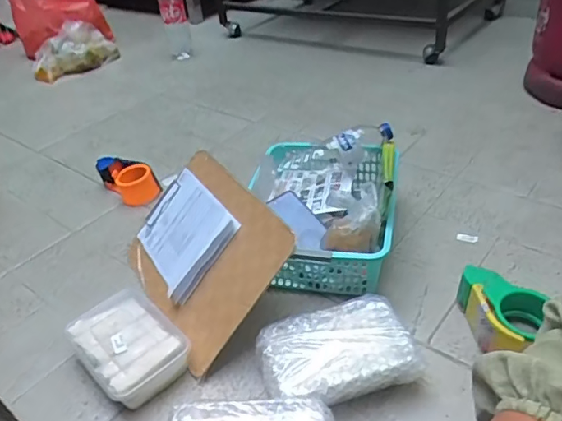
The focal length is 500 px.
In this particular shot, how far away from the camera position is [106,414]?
63.6 centimetres

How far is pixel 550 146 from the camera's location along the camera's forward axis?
107.7 cm

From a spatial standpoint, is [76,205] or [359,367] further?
[76,205]

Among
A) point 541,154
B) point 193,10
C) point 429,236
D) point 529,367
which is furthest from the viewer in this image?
point 193,10

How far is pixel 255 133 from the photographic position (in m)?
1.18

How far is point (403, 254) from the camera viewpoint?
0.82 metres

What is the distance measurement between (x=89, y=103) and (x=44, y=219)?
655mm

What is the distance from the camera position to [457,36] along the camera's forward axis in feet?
4.85

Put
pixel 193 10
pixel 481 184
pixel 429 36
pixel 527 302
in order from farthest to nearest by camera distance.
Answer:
pixel 193 10 > pixel 429 36 > pixel 481 184 > pixel 527 302

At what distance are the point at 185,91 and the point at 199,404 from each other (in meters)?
1.13

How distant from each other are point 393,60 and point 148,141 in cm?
81.8

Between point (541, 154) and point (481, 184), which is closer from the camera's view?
point (481, 184)

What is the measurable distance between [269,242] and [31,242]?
0.57 meters

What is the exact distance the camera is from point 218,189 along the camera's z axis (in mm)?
809

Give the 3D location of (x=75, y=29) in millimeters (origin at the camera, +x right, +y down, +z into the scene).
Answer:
(-796, -701, 1919)

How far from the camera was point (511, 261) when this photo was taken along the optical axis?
0.79 metres

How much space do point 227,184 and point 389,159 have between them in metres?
0.30

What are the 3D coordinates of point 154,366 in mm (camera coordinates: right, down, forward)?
(-162, 200, 637)

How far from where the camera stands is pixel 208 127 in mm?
1310

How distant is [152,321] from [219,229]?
15.9 centimetres

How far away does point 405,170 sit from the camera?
1.00 meters

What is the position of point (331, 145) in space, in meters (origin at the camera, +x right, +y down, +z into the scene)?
(0.090, -0.116, 0.885)

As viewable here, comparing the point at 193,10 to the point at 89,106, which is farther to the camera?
the point at 193,10
